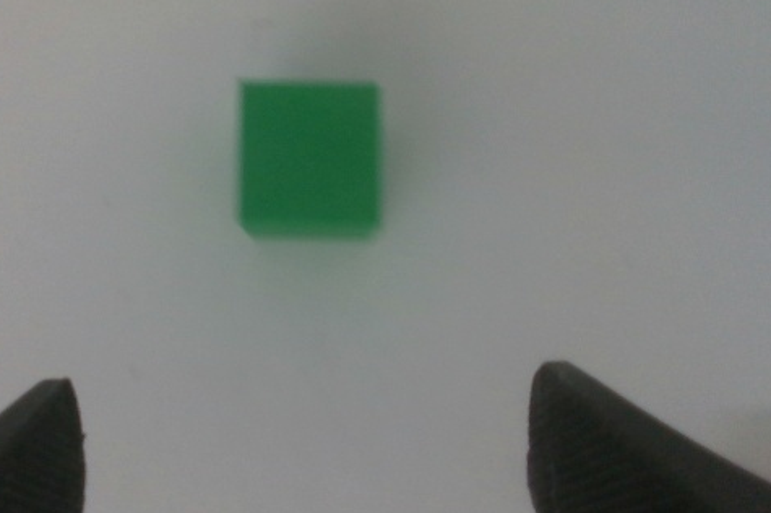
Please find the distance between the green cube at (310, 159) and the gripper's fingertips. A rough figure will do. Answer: 15cm
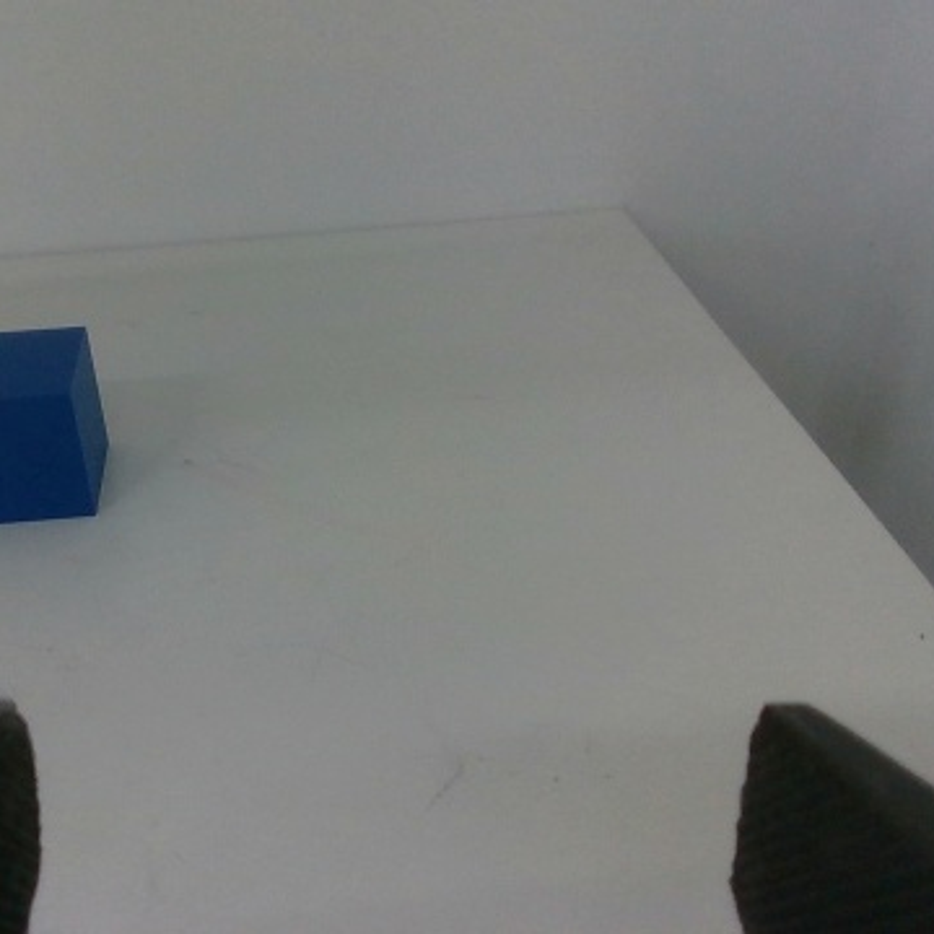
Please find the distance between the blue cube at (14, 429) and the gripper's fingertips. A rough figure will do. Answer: 30cm
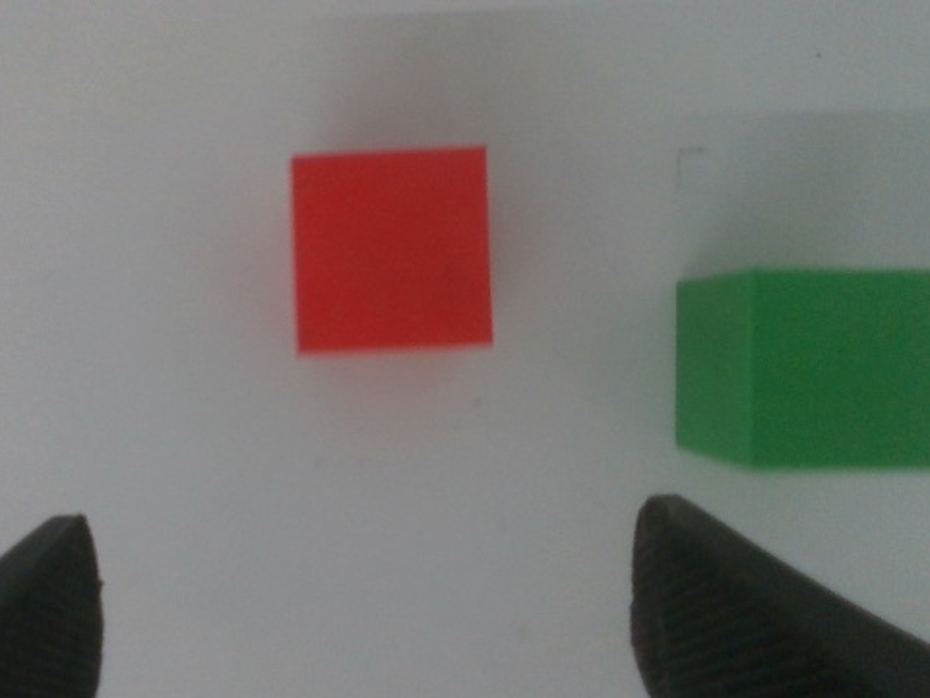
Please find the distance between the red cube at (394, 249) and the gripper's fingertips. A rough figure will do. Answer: 11cm
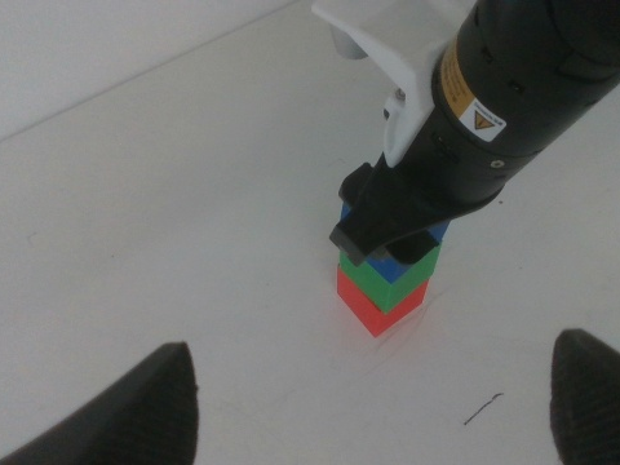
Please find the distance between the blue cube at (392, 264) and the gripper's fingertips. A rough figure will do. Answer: 26cm
